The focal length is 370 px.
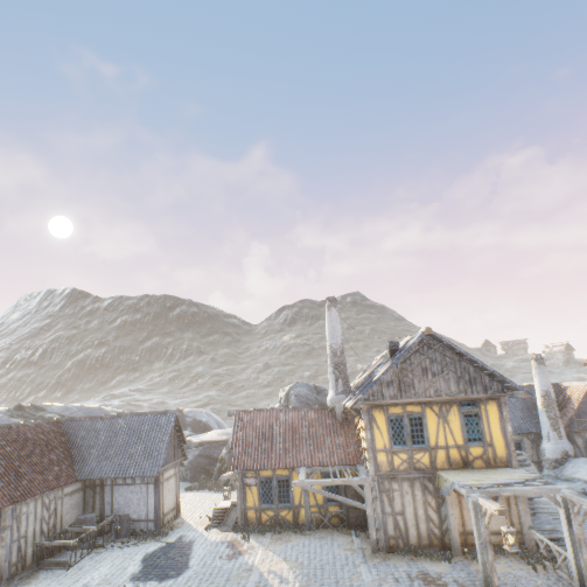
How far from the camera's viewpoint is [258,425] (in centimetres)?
2053

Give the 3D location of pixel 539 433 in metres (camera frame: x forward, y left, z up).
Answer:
(26.04, -16.51, -9.70)

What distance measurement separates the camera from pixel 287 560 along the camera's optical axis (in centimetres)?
1433

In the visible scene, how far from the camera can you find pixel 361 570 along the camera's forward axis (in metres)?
13.4

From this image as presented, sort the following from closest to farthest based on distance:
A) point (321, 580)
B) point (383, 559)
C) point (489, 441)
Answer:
point (321, 580)
point (383, 559)
point (489, 441)

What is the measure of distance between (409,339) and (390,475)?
648 centimetres

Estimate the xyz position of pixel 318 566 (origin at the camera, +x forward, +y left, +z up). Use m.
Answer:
(13.77, -0.92, -10.63)

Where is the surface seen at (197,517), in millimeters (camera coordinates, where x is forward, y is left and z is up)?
(20098, 5512, -12972)

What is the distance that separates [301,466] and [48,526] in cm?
1208

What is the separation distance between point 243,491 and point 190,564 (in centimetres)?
452

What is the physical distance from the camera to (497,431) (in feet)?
52.1

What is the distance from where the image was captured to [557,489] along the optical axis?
12432mm

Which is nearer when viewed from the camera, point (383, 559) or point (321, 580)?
point (321, 580)

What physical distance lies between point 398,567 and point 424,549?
1.61 meters

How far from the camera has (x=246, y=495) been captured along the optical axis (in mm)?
18370

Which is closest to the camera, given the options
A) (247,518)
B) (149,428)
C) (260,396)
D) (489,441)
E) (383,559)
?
(383,559)

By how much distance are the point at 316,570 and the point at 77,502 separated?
41.8 ft

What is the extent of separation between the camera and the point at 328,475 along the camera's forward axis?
1846cm

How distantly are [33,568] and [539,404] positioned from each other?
29.9m

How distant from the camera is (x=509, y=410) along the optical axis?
89.3 ft

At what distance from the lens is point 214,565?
46.2ft

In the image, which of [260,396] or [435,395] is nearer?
[435,395]

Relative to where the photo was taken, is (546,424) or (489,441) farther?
(546,424)
